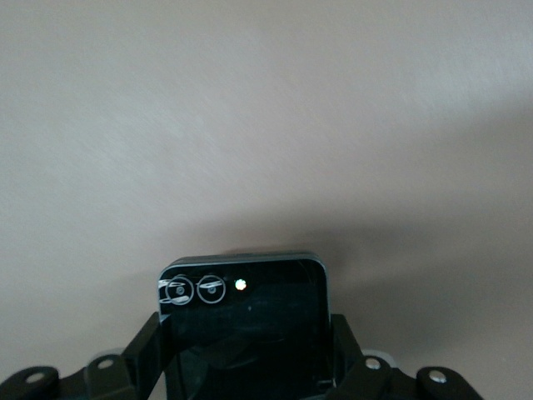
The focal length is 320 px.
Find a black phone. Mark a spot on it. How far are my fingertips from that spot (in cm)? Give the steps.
Where the fingertips would meet: pixel (248, 325), depth ≈ 16.4 cm
Black phone: pixel (248, 314), depth ≈ 12.9 cm
Forward = object depth - fingertip depth = 12.9 - 16.4 = -3.5 cm
Right of the fingertips ≈ 0.2 cm
Down from the fingertips ≈ -1.8 cm
Distance = sqrt(forward^2 + right^2 + down^2) = sqrt((-3.5)^2 + 0.2^2 + (-1.8)^2) = 3.9 cm
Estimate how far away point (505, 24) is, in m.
0.198
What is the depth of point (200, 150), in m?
0.189
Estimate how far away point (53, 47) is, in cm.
18.1
